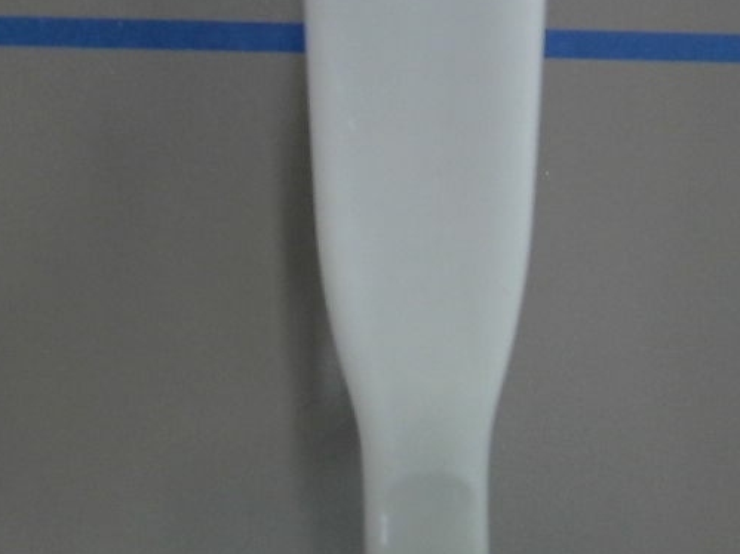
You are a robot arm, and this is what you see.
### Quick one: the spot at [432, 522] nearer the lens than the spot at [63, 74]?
yes

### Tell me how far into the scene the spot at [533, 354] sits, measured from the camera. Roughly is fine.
27 centimeters or so.

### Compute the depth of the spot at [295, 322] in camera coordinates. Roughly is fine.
Approximately 26 centimeters.

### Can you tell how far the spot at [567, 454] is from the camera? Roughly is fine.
Maybe 27 centimeters.

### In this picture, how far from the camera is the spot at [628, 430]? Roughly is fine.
27 centimeters or so.

